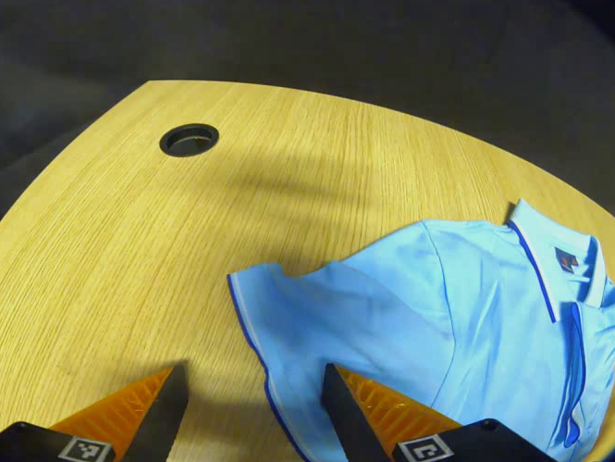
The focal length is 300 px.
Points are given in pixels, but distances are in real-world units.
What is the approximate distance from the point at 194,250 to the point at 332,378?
12.1cm

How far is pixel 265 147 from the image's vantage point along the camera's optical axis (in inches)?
9.75

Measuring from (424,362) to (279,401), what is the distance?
0.089 metres

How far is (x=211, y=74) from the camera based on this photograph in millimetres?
313

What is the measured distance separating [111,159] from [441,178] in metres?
0.305

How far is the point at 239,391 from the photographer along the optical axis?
13.0cm

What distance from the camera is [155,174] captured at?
8.40 inches

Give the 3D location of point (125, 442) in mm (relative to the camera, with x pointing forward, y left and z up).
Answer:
(59, 56, -78)

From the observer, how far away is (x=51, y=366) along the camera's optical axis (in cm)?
11.0

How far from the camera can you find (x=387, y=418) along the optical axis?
0.297ft

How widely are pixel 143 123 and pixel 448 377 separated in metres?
0.359

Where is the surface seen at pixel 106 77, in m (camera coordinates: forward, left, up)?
(0.275, 0.248, 0.244)

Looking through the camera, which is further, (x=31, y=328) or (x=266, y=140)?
(x=266, y=140)

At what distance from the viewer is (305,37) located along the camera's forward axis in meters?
0.254

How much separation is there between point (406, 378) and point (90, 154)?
331 mm

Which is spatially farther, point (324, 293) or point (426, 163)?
point (426, 163)

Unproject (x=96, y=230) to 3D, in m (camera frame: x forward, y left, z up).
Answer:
(0.174, 0.150, 0.004)

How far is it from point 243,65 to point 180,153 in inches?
6.64

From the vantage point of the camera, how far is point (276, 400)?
128 millimetres

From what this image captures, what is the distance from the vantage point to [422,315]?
0.170 metres
